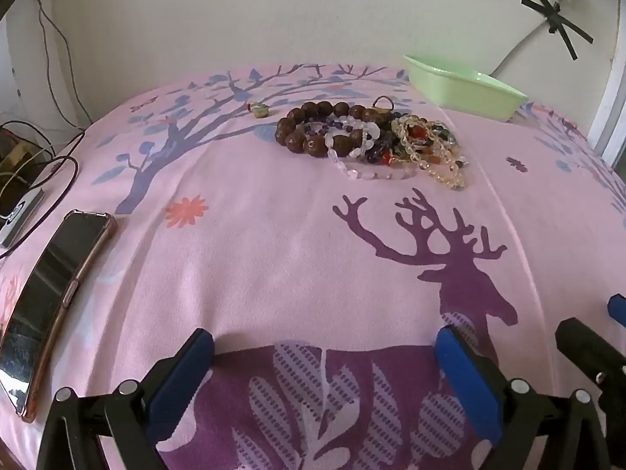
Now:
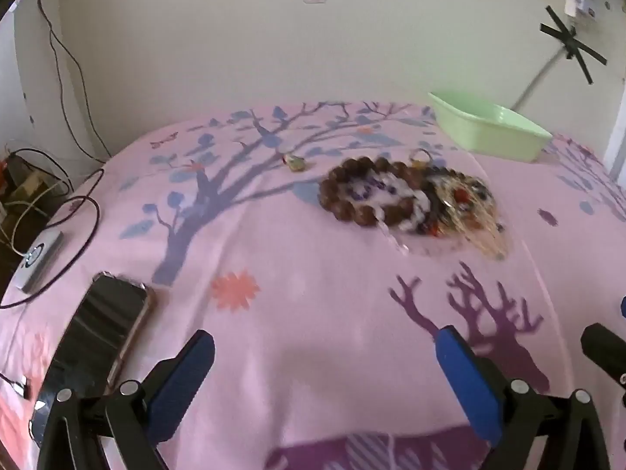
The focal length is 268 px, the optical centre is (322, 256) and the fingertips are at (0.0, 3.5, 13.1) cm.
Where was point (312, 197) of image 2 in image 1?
[270, 135]
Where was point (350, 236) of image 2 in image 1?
[301, 164]
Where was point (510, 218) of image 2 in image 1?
[474, 159]
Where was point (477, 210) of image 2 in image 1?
[435, 146]
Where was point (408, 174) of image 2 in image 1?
[366, 114]
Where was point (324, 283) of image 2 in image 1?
[269, 201]
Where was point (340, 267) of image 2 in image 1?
[287, 188]
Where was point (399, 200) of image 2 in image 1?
[352, 132]
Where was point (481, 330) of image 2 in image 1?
[431, 248]
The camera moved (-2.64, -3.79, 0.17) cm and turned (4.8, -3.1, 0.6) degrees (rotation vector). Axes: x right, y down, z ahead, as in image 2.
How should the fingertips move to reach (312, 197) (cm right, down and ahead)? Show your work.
In image 1: (270, 135)
Lens distortion: too large to triangulate
Depth by eye ≈ 23.0 cm
Right of the camera = (x - centre x) × depth / focal length = (312 - 322) × 23.0 / 268 = -0.9 cm
Down from the camera = (y - centre y) × depth / focal length = (197 - 256) × 23.0 / 268 = -5.1 cm
Offset = (right, down, depth) - fingertips = (-0.9, -5.1, 23.0) - (0.0, 3.5, 13.1) = (-0.9, -8.6, 9.9) cm
Between the fingers? no
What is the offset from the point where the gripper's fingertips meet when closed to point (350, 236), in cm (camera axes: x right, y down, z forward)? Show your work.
In image 1: (301, 164)
Lens distortion: too large to triangulate
Depth by eye ≈ 19.4 cm
Right of the camera = (x - centre x) × depth / focal length = (350 - 322) × 19.4 / 268 = 2.0 cm
Down from the camera = (y - centre y) × depth / focal length = (236 - 256) × 19.4 / 268 = -1.4 cm
Offset = (right, down, depth) - fingertips = (2.0, -1.4, 19.4) - (0.0, 3.5, 13.1) = (2.0, -4.9, 6.3) cm
Between the fingers? no
